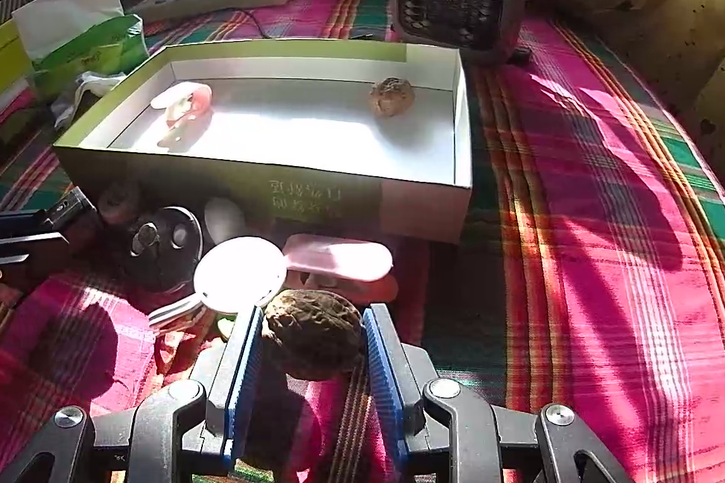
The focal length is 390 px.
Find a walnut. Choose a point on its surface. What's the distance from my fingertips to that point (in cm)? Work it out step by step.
Where the fingertips would meet: pixel (310, 325), depth ~ 12.9 cm
Walnut: pixel (310, 328), depth ~ 10.5 cm
Ahead = object depth - fingertip depth = 10.5 - 12.9 = -2.4 cm
Right of the fingertips ~ 0.0 cm
Down from the fingertips ~ -0.6 cm
Distance = sqrt(ahead**2 + right**2 + down**2) = sqrt((-2.4)**2 + 0.0**2 + (-0.6)**2) = 2.5 cm
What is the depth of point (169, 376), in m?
0.143
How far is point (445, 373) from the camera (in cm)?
13.3
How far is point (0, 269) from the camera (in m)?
0.121
